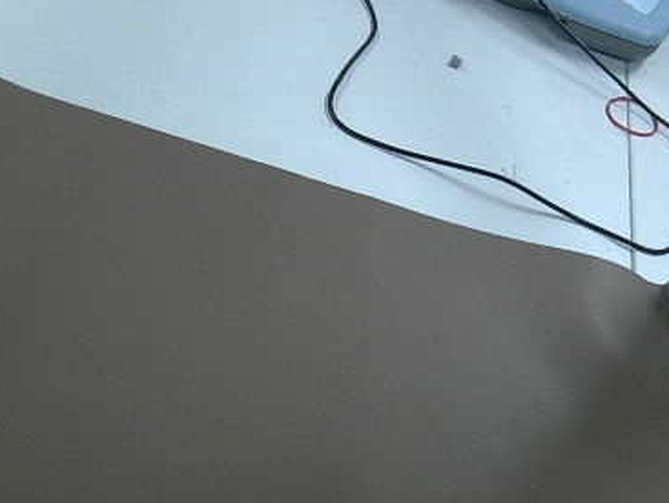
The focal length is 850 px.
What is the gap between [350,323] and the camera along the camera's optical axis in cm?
29.5

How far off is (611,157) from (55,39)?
0.371 m

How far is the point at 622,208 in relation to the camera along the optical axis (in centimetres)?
55.8

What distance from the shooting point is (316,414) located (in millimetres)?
267

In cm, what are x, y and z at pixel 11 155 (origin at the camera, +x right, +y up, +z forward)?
(-11.4, 3.3, 31.6)

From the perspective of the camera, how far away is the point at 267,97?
1.806 feet

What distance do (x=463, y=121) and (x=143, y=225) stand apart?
0.325 metres

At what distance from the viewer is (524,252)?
339mm

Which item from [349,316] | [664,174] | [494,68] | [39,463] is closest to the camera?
[39,463]

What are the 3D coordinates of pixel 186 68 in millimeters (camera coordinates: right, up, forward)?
(-91, 114, 552)

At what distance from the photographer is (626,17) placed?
66.1 cm

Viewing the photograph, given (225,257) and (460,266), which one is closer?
(225,257)

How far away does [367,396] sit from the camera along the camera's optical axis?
0.276m

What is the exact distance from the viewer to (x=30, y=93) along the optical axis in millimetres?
340

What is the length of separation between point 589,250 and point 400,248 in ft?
0.783

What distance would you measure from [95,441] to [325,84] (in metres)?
0.370

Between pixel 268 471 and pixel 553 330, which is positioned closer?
pixel 268 471

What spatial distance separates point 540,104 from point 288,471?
0.432m

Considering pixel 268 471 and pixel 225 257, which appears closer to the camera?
pixel 268 471

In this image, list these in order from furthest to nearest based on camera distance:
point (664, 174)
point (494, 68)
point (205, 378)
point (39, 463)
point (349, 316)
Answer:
point (494, 68) > point (664, 174) > point (349, 316) > point (205, 378) > point (39, 463)

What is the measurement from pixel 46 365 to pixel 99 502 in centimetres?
4.8

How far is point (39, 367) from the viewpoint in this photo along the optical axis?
26.0 centimetres

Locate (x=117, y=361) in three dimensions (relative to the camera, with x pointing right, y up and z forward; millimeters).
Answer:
(-67, -34, 267)
